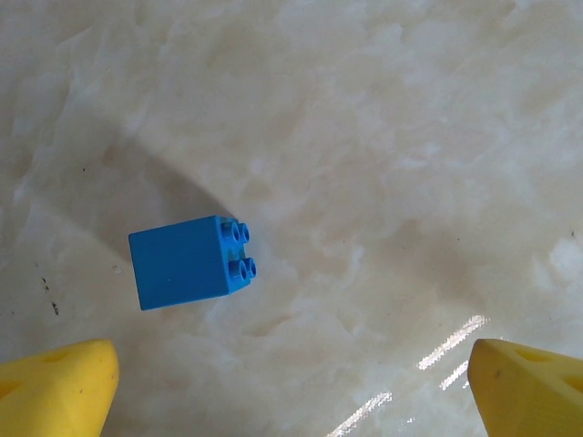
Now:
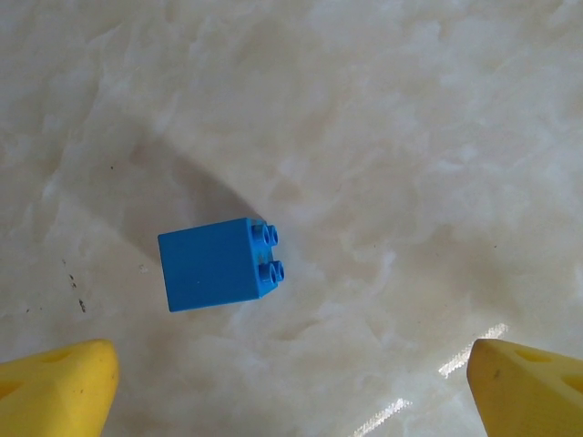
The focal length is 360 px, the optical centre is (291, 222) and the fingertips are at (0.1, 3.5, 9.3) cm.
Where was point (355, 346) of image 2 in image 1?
[327, 340]
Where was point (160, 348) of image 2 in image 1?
[135, 347]
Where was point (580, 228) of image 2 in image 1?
[537, 220]
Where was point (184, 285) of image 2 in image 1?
[155, 283]
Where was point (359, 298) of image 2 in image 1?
[329, 292]
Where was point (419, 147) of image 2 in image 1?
[384, 144]
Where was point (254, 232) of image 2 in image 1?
[223, 229]
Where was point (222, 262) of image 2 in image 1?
[192, 259]
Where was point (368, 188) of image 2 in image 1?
[336, 185]
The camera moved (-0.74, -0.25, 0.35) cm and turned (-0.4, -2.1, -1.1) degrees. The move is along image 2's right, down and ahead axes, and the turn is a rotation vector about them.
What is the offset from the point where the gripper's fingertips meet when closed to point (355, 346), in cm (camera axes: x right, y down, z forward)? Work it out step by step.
Same point in image 1: (327, 340)
Lens distortion: small
Without the rotation = (327, 340) rotated by (0.4, 2.1, 1.1) degrees = (338, 339)
Disparity in x = 338 − 355 = -17 px
Pixels from centre = 338 − 291 = 47 px
Depth = (focal length × move right − pixels from centre × move ahead) ÷ disparity = (360 × (-0.74) − 47 × 0.35) ÷ (-17) = (-266.4 − 16.45) ÷ (-17) = -282.85 ÷ (-17) = 16.6 cm
Right of the camera = (x − centre x) × depth ÷ focal length = (355 − 291) × 16.6 ÷ 360 = 3.0 cm
Down from the camera = (y − centre y) × depth ÷ focal length = (346 − 222) × 16.6 ÷ 360 = 5.7 cm
From the fingertips = (right, down, depth) − fingertips = (3.0, 5.7, 16.6) − (0.1, 3.5, 9.3) = (2.9, 2.2, 7.3) cm
Between the fingers? no
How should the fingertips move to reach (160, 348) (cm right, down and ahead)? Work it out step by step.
Same point in image 1: (135, 347)
Lens distortion: small
Without the rotation = (135, 347) rotated by (0.4, 2.1, 1.1) degrees = (148, 339)
Disparity in x = 148 − 160 = -12 px
Pixels from centre = 148 − 291 = -143 px
Depth = (focal length × move right − pixels from centre × move ahead) ÷ disparity = (360 × (-0.74) − (-143) × 0.35) ÷ (-12) = (-266.4 − (-50.05)) ÷ (-12) = -216.35 ÷ (-12) = 18.0 cm
Right of the camera = (x − centre x) × depth ÷ focal length = (160 − 291) × 18.0 ÷ 360 = -6.5 cm
Down from the camera = (y − centre y) × depth ÷ focal length = (348 − 222) × 18.0 ÷ 360 = 6.3 cm
From the fingertips = (right, down, depth) − fingertips = (-6.5, 6.3, 18.0) − (0.1, 3.5, 9.3) = (-6.6, 2.8, 8.7) cm
Between the fingers? no
